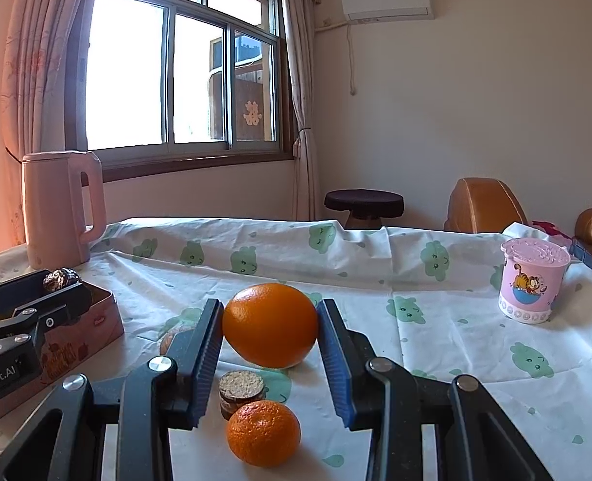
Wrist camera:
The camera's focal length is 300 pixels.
**Question:** For this photo, is the spot at pixel 251,98 or the spot at pixel 71,249 closer to the camera?
**Answer:** The spot at pixel 71,249.

**Question:** Depth estimate for the spot at pixel 341,177, please.
**Answer:** Approximately 2.61 m.

**Question:** How far is the spot at pixel 363,442 to the spot at pixel 251,98?
**Answer:** Approximately 2.31 m.

**Question:** Could you estimate how much farther the spot at pixel 54,28 is from the camera than the spot at pixel 363,442?
**Answer:** Approximately 0.46 m.

**Question:** What distance is there between the spot at pixel 341,177 and the spot at pixel 286,61?
**Answer:** Approximately 1.13 m.

